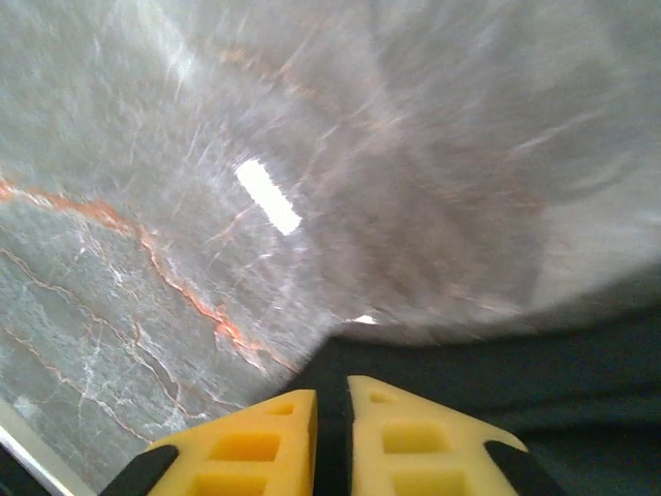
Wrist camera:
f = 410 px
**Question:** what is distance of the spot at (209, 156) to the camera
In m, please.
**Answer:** 0.10 m from the camera.

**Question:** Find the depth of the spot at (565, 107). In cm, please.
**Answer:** The camera is 8 cm from the spot at (565, 107).

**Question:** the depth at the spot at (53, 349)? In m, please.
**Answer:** It's roughly 0.15 m from the lens.

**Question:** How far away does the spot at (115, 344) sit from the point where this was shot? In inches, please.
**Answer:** It's about 5 in away.

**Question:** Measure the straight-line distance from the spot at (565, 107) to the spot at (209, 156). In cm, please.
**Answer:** I'd say 8 cm.

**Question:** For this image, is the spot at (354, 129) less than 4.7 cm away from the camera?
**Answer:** Nope.

